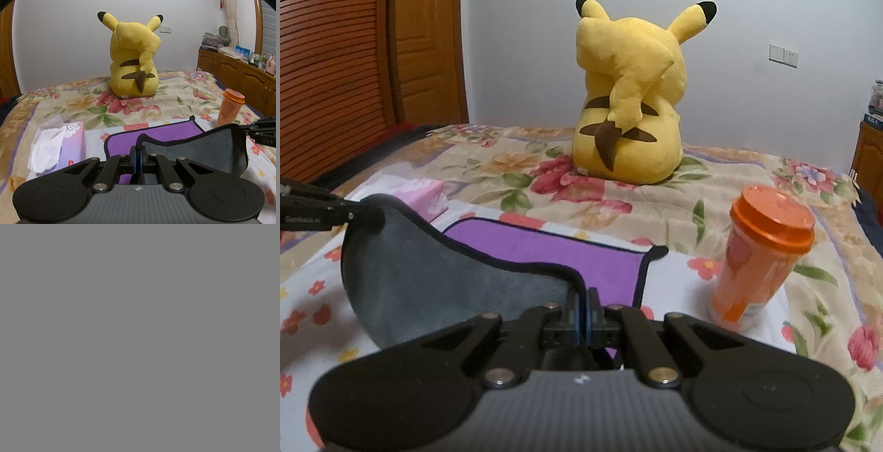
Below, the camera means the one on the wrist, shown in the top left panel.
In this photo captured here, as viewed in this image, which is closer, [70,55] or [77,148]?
[77,148]

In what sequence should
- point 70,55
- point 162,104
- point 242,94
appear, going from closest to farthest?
point 162,104 < point 242,94 < point 70,55

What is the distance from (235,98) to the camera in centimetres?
30.0

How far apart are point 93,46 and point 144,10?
0.738 meters

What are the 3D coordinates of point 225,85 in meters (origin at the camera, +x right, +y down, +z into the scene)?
(1.058, -0.406, 1.269)

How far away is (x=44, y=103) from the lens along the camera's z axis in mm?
486

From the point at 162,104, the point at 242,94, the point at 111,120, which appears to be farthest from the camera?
the point at 242,94

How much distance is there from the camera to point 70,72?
1272mm

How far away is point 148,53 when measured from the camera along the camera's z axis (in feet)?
1.499

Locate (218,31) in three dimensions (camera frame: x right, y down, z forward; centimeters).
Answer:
(126.9, -141.1, 139.5)

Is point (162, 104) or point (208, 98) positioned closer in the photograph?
point (162, 104)

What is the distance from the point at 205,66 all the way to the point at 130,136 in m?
1.726

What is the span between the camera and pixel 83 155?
0.229m

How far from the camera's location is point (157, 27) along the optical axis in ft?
1.799

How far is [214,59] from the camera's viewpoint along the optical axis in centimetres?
133.4

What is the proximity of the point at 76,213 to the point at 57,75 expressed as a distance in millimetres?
1622

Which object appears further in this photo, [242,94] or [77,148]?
[242,94]

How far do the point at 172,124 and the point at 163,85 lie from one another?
0.390 metres

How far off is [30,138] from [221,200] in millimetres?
478

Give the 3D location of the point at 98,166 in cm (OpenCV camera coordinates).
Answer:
(-3.0, 3.5, 8.7)

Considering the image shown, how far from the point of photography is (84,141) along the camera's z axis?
0.271 m

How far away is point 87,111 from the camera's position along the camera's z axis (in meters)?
0.473

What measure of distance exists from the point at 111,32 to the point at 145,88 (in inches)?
42.84
